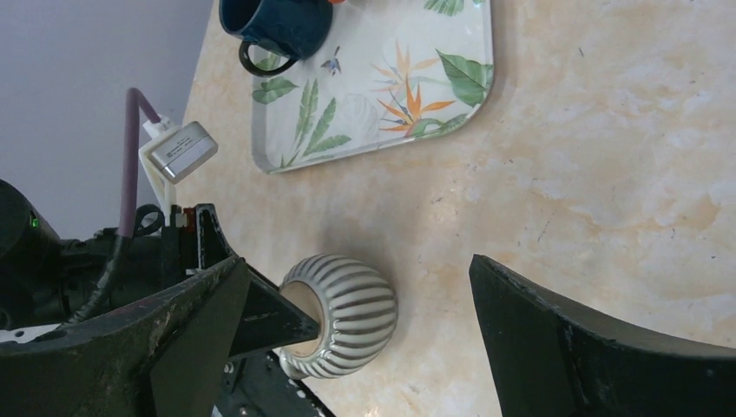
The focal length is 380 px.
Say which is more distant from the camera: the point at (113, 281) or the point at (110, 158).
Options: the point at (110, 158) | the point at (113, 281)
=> the point at (110, 158)
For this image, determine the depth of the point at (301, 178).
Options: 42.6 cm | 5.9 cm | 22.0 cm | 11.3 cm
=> 42.6 cm
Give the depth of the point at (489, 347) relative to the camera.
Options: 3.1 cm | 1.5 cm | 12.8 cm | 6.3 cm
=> 12.8 cm
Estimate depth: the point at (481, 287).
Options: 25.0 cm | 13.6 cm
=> 13.6 cm
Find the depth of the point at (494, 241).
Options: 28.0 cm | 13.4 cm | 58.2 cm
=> 28.0 cm
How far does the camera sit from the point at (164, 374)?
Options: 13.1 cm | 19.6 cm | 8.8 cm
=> 8.8 cm
